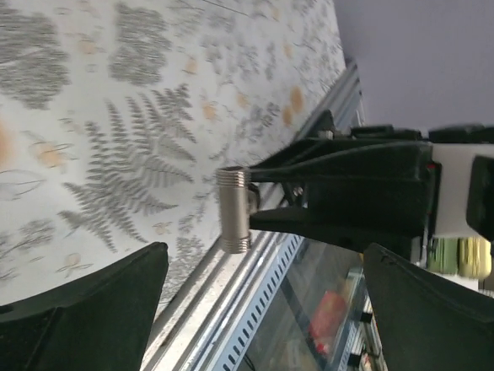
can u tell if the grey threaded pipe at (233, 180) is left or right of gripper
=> Left
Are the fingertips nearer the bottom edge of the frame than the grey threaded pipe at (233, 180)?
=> Yes
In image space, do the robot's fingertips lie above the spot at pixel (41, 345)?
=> Yes
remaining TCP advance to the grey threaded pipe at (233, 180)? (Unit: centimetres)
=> Roughly 5.1 centimetres
